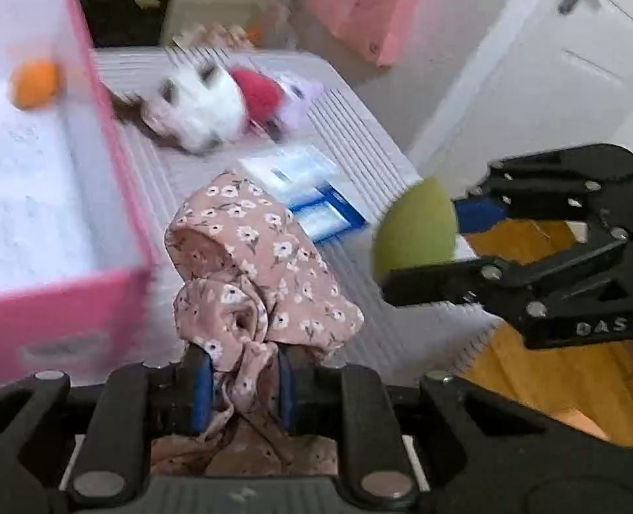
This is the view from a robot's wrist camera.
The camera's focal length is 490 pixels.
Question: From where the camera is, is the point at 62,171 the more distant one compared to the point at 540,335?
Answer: yes

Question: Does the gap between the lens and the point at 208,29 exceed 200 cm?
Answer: no

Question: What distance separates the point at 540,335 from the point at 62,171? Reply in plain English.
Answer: Around 33.7 cm.

